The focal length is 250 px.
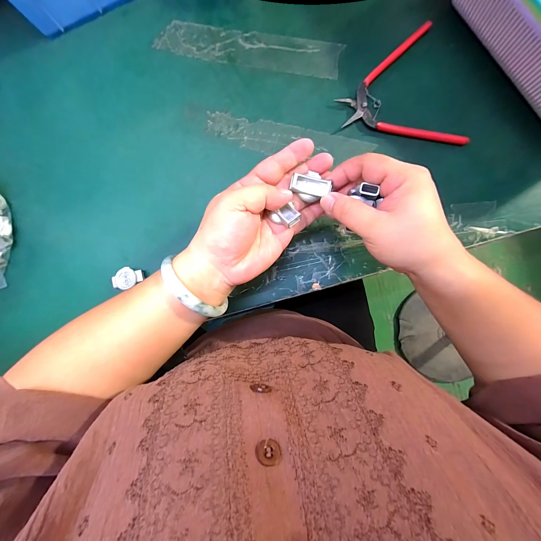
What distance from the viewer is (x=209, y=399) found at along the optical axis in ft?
0.53

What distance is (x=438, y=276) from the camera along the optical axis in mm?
192

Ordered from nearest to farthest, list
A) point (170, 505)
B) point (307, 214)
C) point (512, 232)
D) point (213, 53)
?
point (170, 505) → point (307, 214) → point (512, 232) → point (213, 53)

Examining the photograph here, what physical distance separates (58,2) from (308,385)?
19.70 inches

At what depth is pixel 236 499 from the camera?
12.2 cm

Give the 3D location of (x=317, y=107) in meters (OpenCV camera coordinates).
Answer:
(0.056, -0.195, 0.303)

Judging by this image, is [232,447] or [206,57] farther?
[206,57]

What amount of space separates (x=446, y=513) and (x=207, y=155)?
35.5cm

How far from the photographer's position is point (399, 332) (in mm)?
967

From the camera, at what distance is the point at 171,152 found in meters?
0.31

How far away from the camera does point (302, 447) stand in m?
0.14

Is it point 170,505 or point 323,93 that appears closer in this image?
point 170,505

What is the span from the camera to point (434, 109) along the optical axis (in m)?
0.30

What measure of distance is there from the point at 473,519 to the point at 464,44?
0.43m

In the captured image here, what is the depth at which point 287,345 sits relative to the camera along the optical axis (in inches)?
8.47

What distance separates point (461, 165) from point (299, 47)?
0.24 metres

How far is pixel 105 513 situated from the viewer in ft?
0.39

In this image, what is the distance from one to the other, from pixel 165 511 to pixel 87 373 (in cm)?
12.0

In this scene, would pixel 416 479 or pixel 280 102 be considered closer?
pixel 416 479

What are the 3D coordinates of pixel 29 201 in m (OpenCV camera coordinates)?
(-0.308, -0.088, 0.323)

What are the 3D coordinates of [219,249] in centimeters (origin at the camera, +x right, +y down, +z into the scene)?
(-3.9, -1.6, 19.4)

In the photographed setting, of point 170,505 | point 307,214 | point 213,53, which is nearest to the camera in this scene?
point 170,505

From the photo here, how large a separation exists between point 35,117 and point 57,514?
42.5 cm
